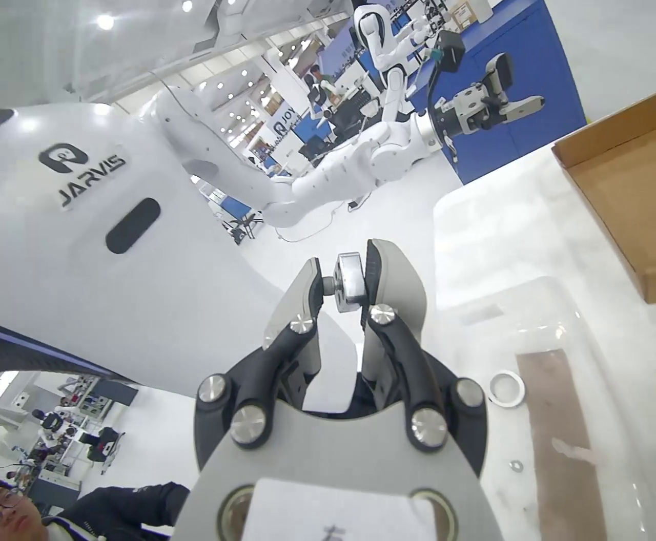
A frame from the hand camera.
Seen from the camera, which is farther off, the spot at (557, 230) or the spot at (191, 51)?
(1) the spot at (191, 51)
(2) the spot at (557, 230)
1
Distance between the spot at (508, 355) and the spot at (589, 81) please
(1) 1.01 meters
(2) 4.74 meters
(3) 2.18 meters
3
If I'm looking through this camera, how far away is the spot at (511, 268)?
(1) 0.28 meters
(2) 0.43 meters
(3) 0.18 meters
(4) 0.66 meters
2
